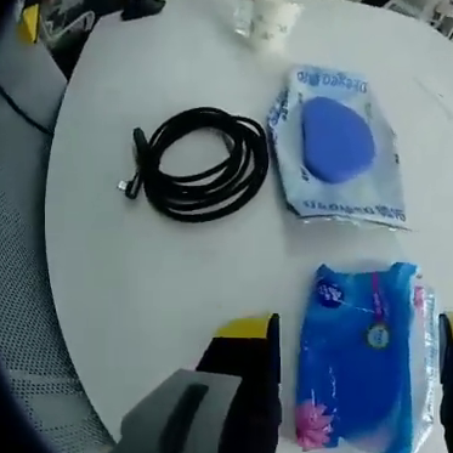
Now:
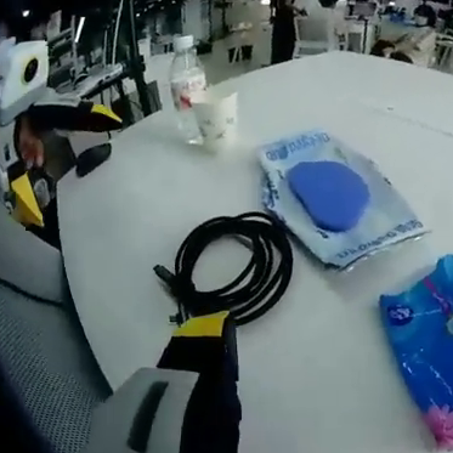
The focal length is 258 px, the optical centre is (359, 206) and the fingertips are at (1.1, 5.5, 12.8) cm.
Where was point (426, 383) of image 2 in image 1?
[317, 374]
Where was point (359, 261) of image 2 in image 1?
[319, 218]
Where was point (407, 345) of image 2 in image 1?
[318, 328]
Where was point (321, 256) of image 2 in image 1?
[288, 195]
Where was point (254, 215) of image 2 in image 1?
[250, 122]
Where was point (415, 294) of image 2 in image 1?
[357, 283]
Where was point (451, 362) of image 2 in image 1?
[352, 367]
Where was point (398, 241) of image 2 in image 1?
[372, 221]
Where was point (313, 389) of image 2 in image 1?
[211, 318]
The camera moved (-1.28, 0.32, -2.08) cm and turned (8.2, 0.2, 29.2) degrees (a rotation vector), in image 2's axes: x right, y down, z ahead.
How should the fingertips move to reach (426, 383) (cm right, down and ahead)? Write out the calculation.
In image 1: (317, 374)
Lens distortion: too large to triangulate
Depth by eye ≈ 13.5 cm
Right of the camera ≈ 4.4 cm
Down from the camera ≈ 11.5 cm
Offset = (right, down, depth) - fingertips = (4.4, 11.5, 13.5) - (1.1, 5.5, 12.8) = (3.3, 6.0, 0.7) cm
If I closed now, would that point be between the fingertips? no
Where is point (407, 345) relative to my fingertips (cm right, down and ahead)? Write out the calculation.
In image 1: (318, 328)
Lens distortion: too large to triangulate
Depth by eye ≈ 15.5 cm
Right of the camera ≈ 3.2 cm
Down from the camera ≈ 9.5 cm
Offset = (right, down, depth) - fingertips = (3.2, 9.5, 15.5) - (1.1, 5.5, 12.8) = (2.1, 4.0, 2.7) cm
If I closed now, would that point be between the fingertips? no
